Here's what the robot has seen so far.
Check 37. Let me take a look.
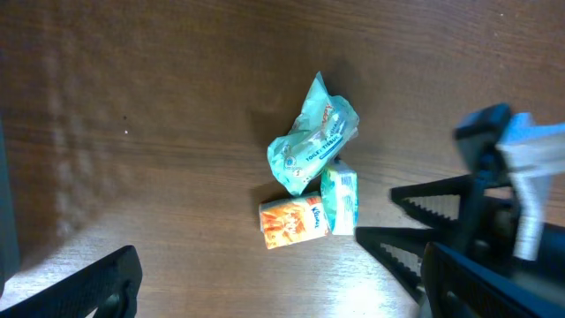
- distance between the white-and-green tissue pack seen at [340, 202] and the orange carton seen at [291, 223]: 65mm.
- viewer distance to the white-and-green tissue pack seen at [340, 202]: 305mm.
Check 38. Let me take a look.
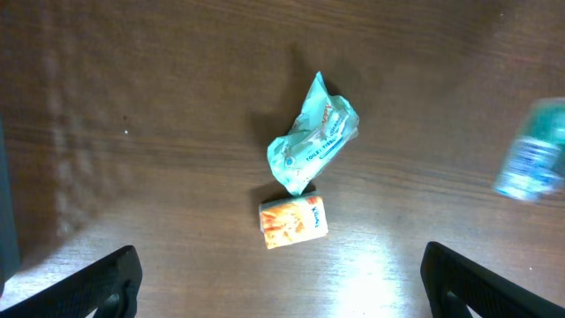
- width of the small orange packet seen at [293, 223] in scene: 77mm.
